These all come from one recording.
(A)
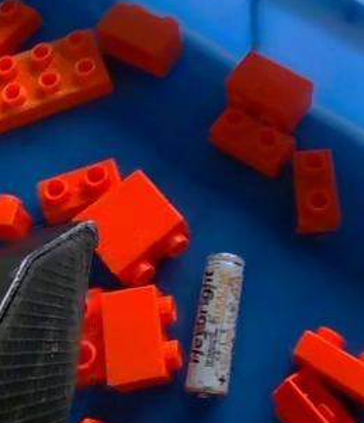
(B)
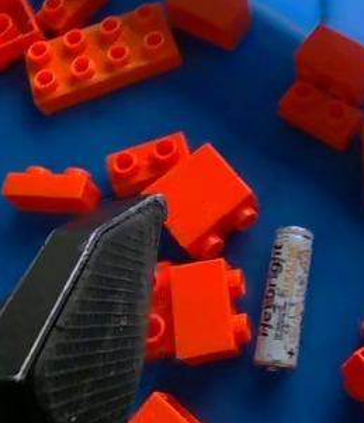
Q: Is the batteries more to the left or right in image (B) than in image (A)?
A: right
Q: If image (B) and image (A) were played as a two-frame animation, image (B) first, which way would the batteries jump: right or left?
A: left
